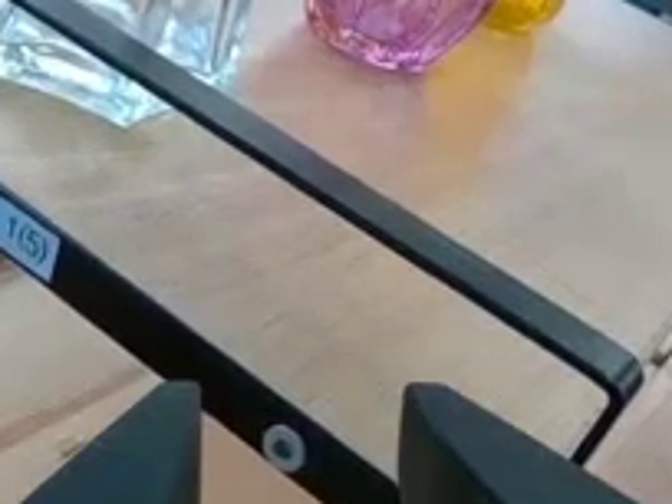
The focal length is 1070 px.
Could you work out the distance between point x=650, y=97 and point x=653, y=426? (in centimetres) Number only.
17.5
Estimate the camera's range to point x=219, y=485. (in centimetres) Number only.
35.5
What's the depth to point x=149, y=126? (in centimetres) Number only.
22.0
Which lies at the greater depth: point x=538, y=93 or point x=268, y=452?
point x=538, y=93
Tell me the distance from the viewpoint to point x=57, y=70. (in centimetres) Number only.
21.4
